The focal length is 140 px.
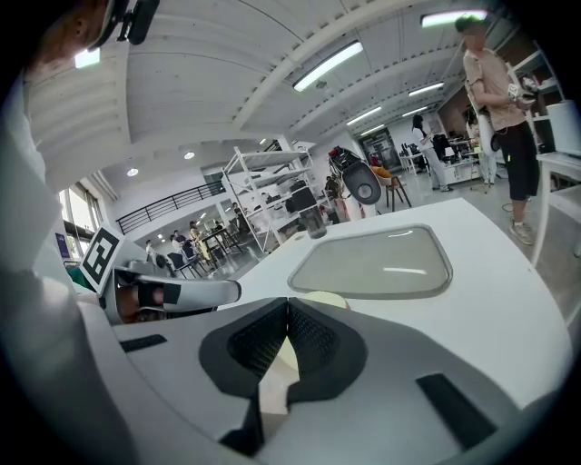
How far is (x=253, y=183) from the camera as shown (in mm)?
1893

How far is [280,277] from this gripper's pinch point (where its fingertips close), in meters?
0.333

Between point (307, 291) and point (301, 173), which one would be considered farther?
point (301, 173)

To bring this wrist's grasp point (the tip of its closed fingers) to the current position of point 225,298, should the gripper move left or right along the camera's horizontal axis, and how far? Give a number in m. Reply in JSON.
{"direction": "left", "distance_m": 0.058}

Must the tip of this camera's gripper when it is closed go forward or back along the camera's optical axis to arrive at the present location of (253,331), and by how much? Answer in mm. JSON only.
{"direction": "back", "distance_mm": 36}

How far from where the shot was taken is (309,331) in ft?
0.256

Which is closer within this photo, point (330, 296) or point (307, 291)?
point (330, 296)

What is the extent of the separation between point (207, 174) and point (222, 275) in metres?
7.570

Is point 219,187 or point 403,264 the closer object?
point 403,264

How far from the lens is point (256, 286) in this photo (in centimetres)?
43.5

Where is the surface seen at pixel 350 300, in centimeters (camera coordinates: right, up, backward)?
(11.5, -13.2, -22.8)

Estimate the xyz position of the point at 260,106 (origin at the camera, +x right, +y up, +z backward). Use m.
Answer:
(-0.583, 2.540, -2.226)

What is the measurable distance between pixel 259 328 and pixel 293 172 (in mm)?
2837

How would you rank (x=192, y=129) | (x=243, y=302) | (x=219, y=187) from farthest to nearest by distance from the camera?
1. (x=219, y=187)
2. (x=192, y=129)
3. (x=243, y=302)

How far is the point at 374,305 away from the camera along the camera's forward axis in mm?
191

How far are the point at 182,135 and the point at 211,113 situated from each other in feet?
2.155

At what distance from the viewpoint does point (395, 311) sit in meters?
0.162

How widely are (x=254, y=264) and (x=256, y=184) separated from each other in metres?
1.382

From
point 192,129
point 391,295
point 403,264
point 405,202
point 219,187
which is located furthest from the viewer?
point 219,187

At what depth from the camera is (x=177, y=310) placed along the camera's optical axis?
9.7 centimetres

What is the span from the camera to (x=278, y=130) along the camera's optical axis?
10.733 ft

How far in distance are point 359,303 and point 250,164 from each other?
270.2cm

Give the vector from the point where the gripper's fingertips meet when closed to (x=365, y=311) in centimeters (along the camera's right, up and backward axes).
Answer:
(13.3, -8.3, -8.4)

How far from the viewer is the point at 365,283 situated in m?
0.244

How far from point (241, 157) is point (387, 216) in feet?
6.674

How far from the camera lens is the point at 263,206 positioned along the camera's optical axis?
78.75 inches

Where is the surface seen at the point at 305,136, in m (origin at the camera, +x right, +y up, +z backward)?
(0.576, 3.332, -4.321)
